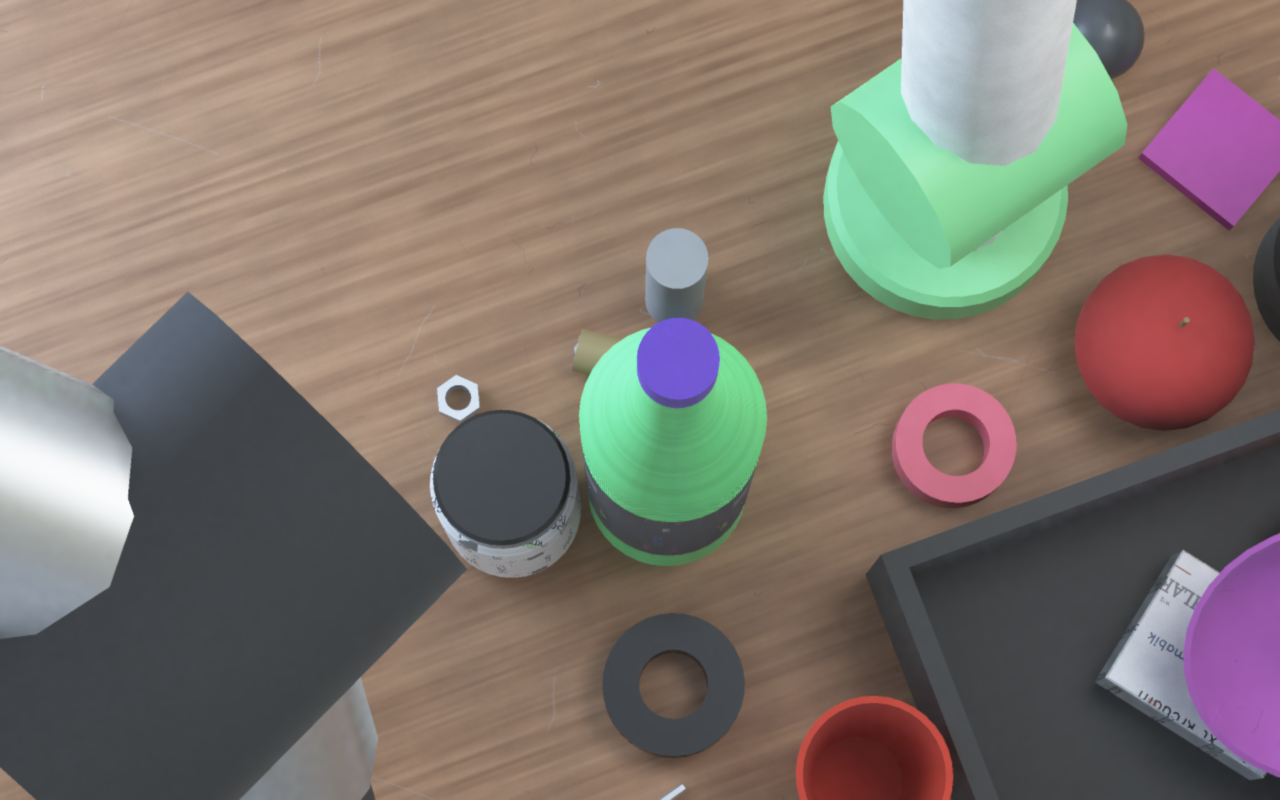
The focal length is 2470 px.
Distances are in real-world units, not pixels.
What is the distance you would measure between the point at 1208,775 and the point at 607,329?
1.160 ft

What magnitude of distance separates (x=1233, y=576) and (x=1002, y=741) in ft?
0.467

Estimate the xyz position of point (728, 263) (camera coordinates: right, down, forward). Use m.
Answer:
(0.043, -0.066, 1.203)

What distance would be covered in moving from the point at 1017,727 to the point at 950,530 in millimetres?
117

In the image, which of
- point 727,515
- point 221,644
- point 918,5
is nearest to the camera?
point 221,644

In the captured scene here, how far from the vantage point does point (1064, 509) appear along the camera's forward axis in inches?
43.51

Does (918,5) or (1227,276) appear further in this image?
(1227,276)

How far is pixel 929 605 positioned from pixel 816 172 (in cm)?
21.9

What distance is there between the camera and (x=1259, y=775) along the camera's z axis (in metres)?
1.128

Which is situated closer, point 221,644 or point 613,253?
point 221,644

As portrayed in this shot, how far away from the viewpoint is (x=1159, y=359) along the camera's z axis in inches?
44.10

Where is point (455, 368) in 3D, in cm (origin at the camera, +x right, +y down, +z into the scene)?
(-8.9, -1.5, 119.3)

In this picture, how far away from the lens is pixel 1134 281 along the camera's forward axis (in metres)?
1.134

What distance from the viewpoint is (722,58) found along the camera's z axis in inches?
48.14

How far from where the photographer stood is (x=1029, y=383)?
1.192 metres

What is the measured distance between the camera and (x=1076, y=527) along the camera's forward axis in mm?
1176

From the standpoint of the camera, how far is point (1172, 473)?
3.682 ft

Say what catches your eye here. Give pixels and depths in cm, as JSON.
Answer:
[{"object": "tile", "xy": [1218, 149], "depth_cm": 120.5}, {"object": "jar", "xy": [506, 493], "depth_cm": 107.6}]
